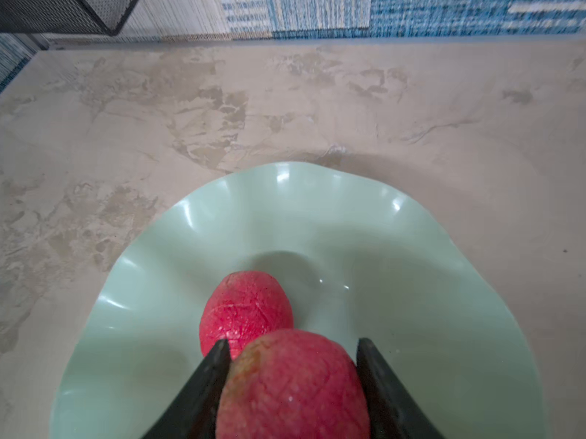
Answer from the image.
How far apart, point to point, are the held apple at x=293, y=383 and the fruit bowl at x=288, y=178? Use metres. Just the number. 0.114
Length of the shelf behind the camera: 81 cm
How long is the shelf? 81 cm
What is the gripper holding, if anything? a round, mottled red fruit
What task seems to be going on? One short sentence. The gripper seems to be moving round red fruit into or out of a bowl.
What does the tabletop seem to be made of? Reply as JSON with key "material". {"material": "stone or stone-look laminate"}
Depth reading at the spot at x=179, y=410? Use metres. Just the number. 0.063
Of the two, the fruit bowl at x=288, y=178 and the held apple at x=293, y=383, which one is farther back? fruit bowl
